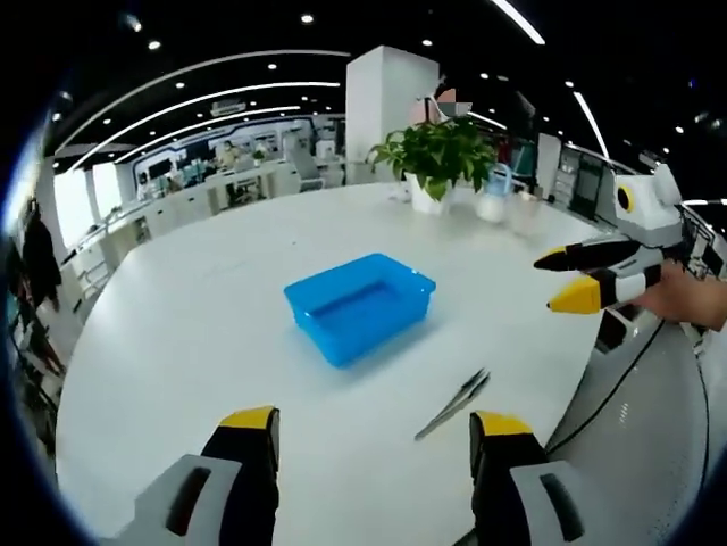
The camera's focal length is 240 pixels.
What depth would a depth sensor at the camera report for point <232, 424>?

79 mm

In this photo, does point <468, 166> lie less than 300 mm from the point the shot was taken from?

nope

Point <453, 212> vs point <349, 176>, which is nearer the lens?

point <453, 212>

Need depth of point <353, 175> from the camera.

3123 mm

